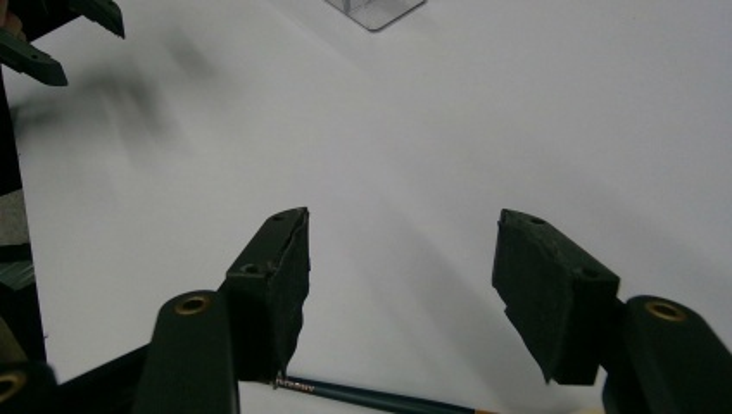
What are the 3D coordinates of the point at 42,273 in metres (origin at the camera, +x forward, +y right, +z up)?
(0.261, -0.226, -0.047)

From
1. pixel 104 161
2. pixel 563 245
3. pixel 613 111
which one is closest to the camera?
pixel 563 245

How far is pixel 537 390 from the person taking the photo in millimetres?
155

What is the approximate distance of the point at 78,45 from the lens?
429 millimetres

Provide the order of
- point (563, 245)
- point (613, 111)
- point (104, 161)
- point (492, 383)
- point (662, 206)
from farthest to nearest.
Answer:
point (104, 161) > point (613, 111) > point (662, 206) > point (492, 383) > point (563, 245)

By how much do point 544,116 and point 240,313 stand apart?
0.218 meters

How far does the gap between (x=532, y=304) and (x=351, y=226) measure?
0.144 m

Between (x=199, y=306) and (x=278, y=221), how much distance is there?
29 mm

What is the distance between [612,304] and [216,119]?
0.988 ft

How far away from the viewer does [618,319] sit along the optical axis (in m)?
0.067

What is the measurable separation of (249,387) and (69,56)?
1.469 feet

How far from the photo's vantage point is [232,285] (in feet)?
0.227

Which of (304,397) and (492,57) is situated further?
(492,57)

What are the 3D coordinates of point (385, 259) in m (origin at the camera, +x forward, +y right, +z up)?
(0.203, 0.011, -0.028)

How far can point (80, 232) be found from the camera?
0.274m

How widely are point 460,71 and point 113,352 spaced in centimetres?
28.2

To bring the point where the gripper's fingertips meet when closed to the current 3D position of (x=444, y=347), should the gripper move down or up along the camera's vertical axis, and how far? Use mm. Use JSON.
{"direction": "down", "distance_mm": 58}

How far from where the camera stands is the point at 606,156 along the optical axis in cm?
20.3

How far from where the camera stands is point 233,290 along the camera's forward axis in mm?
69

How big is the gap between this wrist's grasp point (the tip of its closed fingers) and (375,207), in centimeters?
11.0

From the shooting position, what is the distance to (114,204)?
281 millimetres

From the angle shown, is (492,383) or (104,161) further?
(104,161)

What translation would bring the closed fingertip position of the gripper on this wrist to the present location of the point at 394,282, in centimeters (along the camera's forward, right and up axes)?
(8.3, 0.6, -3.2)

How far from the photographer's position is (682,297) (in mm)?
160

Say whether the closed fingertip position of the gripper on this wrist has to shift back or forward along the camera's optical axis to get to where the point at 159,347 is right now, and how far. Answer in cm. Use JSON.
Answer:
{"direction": "back", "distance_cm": 5.5}

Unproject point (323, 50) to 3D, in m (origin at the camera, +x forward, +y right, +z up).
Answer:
(0.316, -0.035, 0.132)

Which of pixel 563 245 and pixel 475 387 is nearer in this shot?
pixel 563 245
